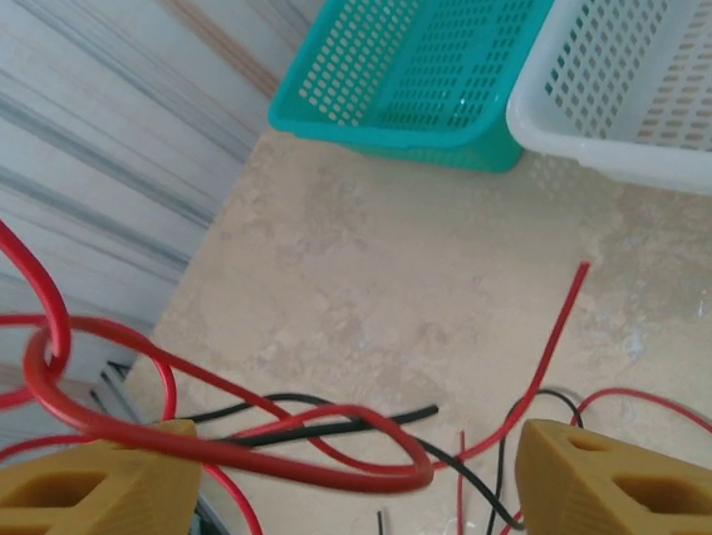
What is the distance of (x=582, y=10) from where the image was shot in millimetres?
332

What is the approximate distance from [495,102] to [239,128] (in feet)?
1.656

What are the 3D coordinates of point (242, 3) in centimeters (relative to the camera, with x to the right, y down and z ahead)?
(-15.9, -37.3, 69.1)

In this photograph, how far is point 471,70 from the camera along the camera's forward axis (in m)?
0.495

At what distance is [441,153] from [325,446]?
267 millimetres

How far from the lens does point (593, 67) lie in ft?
1.138

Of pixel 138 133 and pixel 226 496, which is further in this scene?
pixel 138 133

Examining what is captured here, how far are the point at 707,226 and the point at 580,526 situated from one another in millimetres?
331

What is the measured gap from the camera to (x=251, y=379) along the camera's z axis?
0.522 m

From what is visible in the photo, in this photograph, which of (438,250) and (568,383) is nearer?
(568,383)

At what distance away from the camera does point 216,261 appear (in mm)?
643

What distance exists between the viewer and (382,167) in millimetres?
526

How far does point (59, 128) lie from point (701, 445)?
690mm

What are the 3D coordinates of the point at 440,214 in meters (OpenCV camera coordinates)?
(0.078, -0.049, 0.457)

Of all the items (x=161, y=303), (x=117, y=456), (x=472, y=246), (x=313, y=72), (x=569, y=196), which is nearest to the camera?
(x=117, y=456)

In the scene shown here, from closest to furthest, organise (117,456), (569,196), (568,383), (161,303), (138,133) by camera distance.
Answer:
1. (117,456)
2. (568,383)
3. (569,196)
4. (138,133)
5. (161,303)

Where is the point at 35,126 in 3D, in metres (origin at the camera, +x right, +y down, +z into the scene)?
(-0.376, -0.166, 0.573)

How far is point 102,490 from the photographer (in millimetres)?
66

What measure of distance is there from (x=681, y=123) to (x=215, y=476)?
1.647 feet

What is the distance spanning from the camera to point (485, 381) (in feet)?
1.222

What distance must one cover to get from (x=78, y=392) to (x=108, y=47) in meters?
0.469

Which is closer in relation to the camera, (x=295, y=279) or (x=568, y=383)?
(x=568, y=383)

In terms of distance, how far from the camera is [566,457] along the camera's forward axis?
75 millimetres
